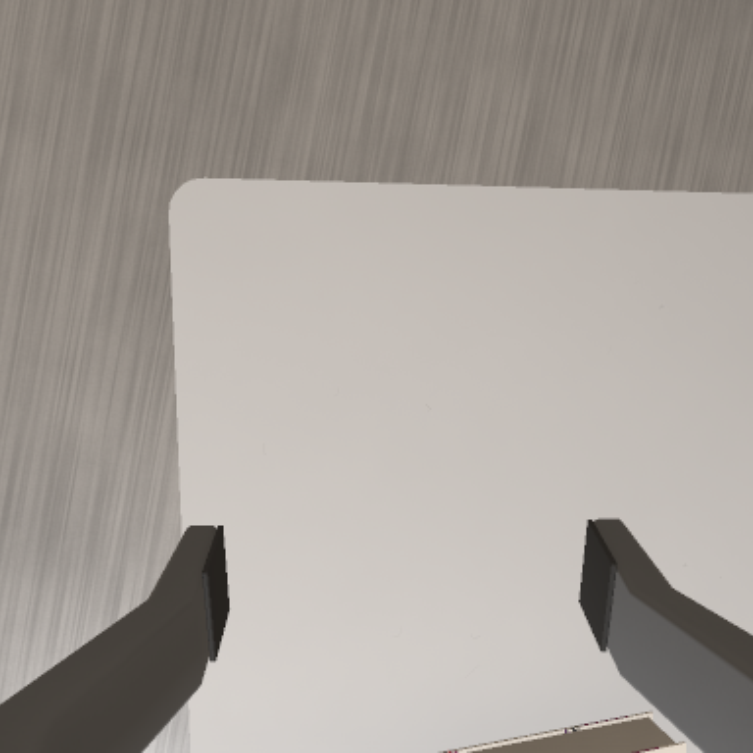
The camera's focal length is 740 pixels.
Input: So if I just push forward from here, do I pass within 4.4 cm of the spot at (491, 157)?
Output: No.
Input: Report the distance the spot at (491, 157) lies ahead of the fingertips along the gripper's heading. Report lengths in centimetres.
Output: Approx. 11 cm.
